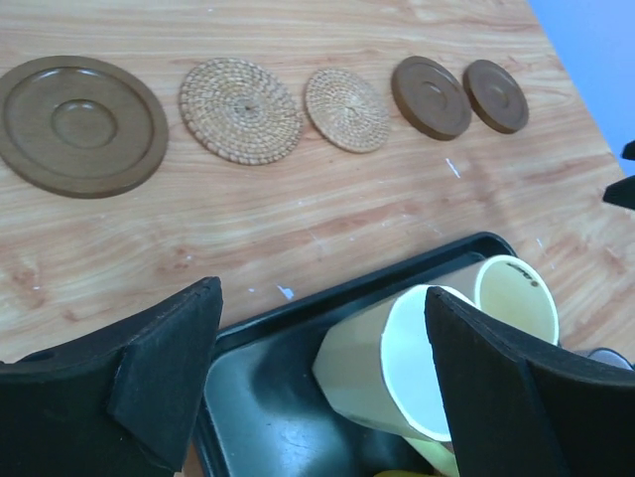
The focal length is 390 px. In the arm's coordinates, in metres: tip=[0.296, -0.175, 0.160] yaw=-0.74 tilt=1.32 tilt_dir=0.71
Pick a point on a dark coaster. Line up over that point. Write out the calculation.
Dark coaster: pixel (82, 124)
Going straight down, the gripper lands at: (239, 343)
Offset right in the picture ≈ -0.129 m
Offset up in the picture ≈ 0.140 m
Picture right, in the arm's axes = (cos(yaw), sin(yaw)) = (cos(-0.74), sin(-0.74)) = (0.738, -0.674)
Picture up, in the arm's axes = (-sin(yaw), cos(yaw)) = (0.674, 0.738)
Move = offset right × picture right + offset up × picture up = -0.129 × (0.738, -0.674) + 0.140 × (0.674, 0.738) = (-0.001, 0.190) m
Target = tip + move = (0.296, -0.175) + (-0.001, 0.190) = (0.295, 0.015) m
Distance to move = √((-0.001)² + 0.190²) = 0.190 m
Lined up already (within 0.02 m)? 0.190 ≥ 0.02, so no
